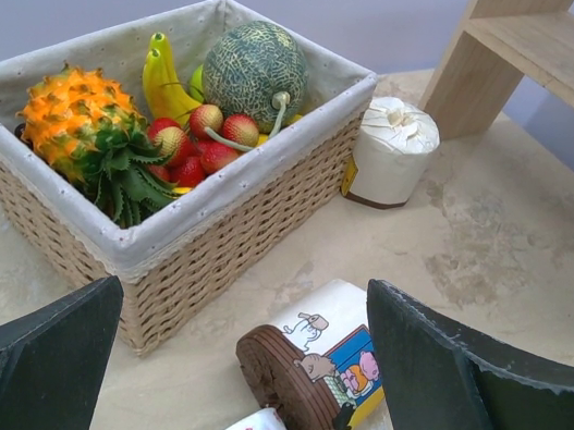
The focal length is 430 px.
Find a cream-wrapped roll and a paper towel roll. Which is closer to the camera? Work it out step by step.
Cream-wrapped roll: at (398, 139), depth ≈ 51.2 cm
Paper towel roll: at (308, 366), depth ≈ 32.1 cm
Depths: 32.1 < 51.2
Closer to the camera: paper towel roll
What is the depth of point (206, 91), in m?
0.47
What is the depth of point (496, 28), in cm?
52.1
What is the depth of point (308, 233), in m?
0.55
